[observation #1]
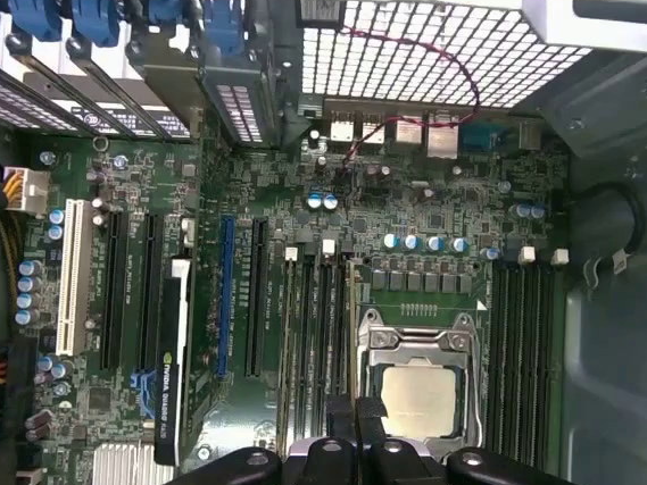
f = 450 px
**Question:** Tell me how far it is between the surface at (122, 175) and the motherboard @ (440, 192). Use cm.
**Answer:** 18.8

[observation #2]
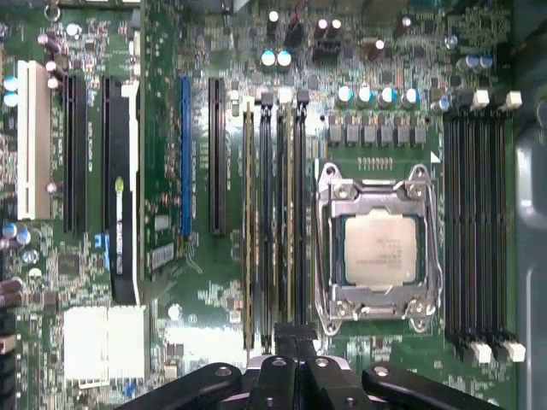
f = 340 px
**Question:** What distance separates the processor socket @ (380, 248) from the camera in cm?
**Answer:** 19.9

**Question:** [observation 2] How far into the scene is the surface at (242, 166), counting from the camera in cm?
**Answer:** 20.1

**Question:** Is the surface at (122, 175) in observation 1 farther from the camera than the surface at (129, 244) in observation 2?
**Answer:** yes

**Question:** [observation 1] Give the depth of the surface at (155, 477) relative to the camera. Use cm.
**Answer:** 24.8

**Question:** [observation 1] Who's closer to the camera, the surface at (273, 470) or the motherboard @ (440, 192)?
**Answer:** surface at (273, 470)

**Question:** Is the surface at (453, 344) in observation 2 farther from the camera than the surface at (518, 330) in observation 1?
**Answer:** no

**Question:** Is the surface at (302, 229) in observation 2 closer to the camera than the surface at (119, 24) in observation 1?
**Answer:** no

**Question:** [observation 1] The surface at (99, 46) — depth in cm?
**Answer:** 15.3

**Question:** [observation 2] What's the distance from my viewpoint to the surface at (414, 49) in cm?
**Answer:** 20.9

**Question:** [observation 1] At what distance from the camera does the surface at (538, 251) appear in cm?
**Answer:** 26.0

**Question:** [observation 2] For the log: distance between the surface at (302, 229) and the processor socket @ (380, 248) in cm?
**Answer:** 4.7

